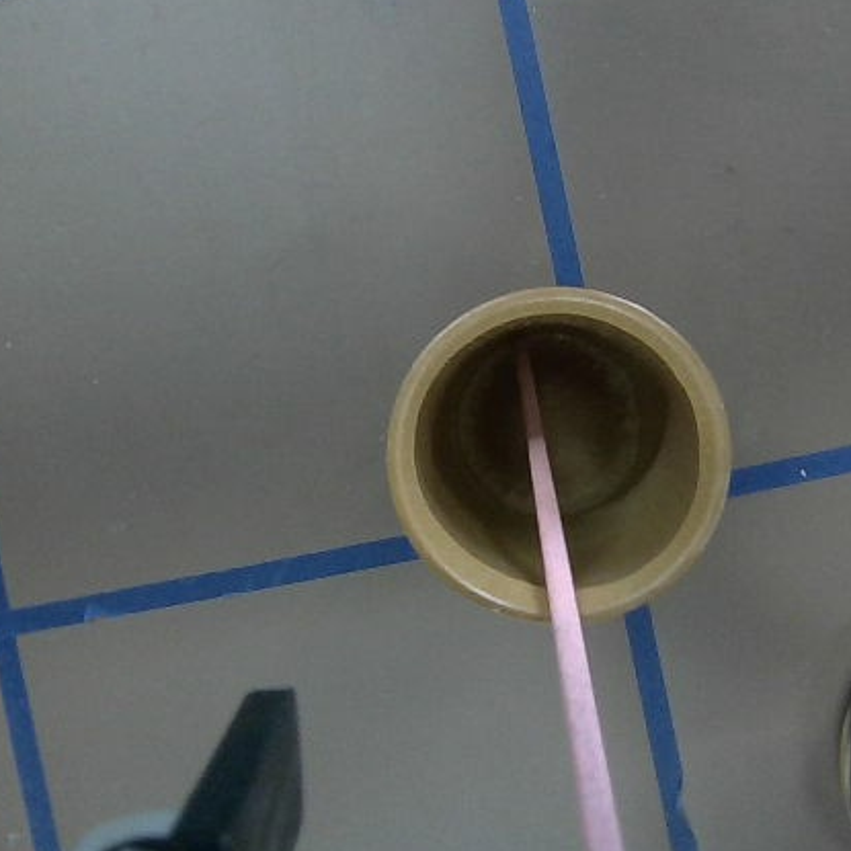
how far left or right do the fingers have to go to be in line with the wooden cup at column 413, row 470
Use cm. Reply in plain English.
The horizontal offset in the image from the tool tip to the wooden cup at column 413, row 470 is 3.3 cm to the left.

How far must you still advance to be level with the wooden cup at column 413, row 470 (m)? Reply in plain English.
The approach depth from the fingertips to the wooden cup at column 413, row 470 is about 0.073 m.

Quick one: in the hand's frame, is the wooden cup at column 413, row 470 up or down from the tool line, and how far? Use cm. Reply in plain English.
The up/down offset of the wooden cup at column 413, row 470 from the tool axis, in the gripper's own frame, is 2.7 cm up.

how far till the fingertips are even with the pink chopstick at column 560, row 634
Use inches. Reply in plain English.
The axial distance from the jaws to the pink chopstick at column 560, row 634 is 2.0 in.

